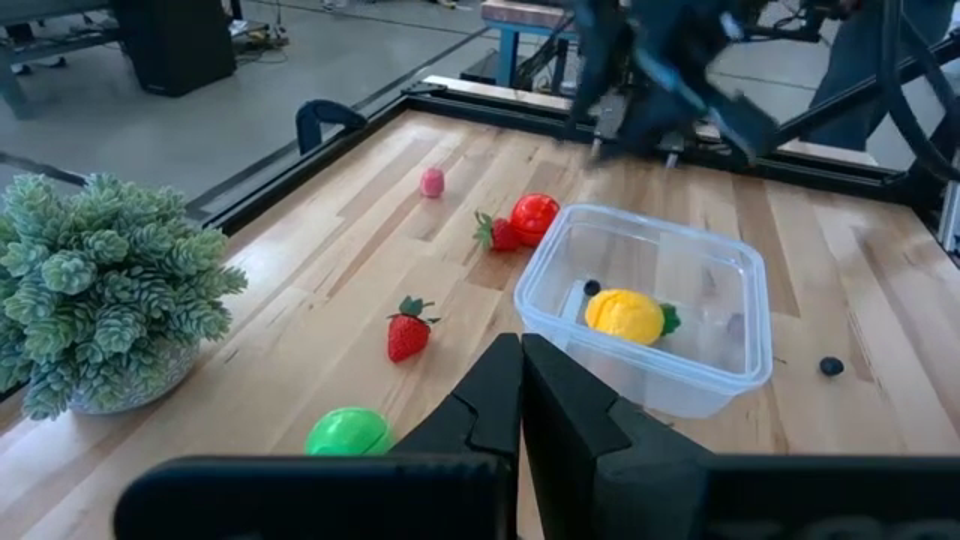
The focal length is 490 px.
(1) Pulling a blind down over this picture from the top, which disappears first: the yellow lemon or the red tomato at (x=534, y=209)?
Solution: The red tomato.
(2) If objects were handed over in order from the top of the image to the bottom, which of the yellow lemon or the red tomato at (x=534, y=209) would be handed over last?
Solution: The yellow lemon.
(3) If someone wants the gripper to touch the bushy grey-green plant, which way, left or right, should they move it in the camera's view?
Solution: Left.
(4) Suppose the bushy grey-green plant and the red tomato at (x=534, y=209) were aligned directly in front of the lens, one behind the other. Which would be hidden, the red tomato at (x=534, y=209) or the bushy grey-green plant?
Solution: The red tomato.
(5) From the camera, which is not to the left of the other, the bushy grey-green plant or the yellow lemon?
Solution: The yellow lemon.
(6) Which side of the strawberry at (x=408, y=335), left or right as the camera sees it, would you poke so that it slides farther from the yellow lemon?
Solution: Right.
